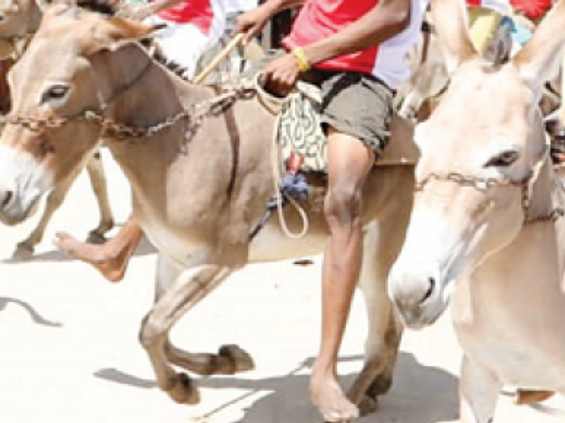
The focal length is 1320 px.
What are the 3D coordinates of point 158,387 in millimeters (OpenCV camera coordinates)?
(-523, 741, 5591)

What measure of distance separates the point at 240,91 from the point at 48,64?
0.89 metres

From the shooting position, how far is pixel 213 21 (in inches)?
364

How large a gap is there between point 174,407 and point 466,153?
105 inches

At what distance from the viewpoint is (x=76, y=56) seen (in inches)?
194

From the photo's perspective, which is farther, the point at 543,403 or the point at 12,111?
the point at 543,403

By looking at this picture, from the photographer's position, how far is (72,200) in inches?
385

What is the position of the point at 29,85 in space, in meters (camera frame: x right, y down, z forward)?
(-0.94, -0.47, 4.86)

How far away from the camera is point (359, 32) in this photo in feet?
16.3

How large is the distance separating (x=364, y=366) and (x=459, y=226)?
2402mm

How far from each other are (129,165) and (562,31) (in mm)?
1952

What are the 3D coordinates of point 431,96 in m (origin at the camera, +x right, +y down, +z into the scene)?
(0.51, -0.40, 4.77)

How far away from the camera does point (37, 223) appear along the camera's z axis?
8.61 metres

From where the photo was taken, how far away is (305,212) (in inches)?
210

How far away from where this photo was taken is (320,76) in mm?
5468

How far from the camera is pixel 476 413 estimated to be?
4329mm

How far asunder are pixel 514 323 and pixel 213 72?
218cm

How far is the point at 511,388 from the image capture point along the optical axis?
14.8 feet

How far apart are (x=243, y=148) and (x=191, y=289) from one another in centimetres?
63
